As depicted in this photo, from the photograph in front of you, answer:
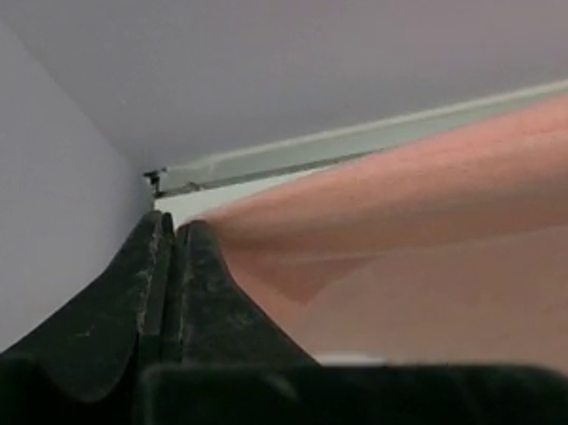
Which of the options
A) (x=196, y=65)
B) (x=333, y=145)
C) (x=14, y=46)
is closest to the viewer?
(x=14, y=46)

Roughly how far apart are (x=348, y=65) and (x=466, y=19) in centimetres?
9.9

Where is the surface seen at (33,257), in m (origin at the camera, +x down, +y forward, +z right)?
(0.034, 0.548, -0.189)

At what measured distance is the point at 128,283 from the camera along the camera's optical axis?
0.345ft

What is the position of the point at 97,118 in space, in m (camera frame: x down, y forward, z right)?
(-0.086, 0.663, -0.170)

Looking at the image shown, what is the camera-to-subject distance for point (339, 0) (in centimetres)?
54.8

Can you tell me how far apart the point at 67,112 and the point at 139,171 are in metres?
0.134

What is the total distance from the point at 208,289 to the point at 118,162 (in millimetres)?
622

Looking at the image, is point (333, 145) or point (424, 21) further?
point (333, 145)

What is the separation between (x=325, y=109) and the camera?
0.666 metres

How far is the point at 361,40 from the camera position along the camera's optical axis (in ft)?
1.930

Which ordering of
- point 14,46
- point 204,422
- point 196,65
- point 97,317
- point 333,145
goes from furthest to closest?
point 333,145 > point 196,65 > point 14,46 > point 97,317 > point 204,422

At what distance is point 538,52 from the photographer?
0.608 m

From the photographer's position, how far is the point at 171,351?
83 millimetres

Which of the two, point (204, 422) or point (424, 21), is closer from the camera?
point (204, 422)

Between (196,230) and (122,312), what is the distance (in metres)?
0.040

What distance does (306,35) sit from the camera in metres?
0.580

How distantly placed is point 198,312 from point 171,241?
0.034 m

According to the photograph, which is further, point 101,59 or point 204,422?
point 101,59

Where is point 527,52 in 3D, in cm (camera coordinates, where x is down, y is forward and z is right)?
(-13.0, 60.8, 19.4)

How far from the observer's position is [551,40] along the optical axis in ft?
1.960

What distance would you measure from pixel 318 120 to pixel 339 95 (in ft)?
0.136

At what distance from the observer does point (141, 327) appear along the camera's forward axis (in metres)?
0.090
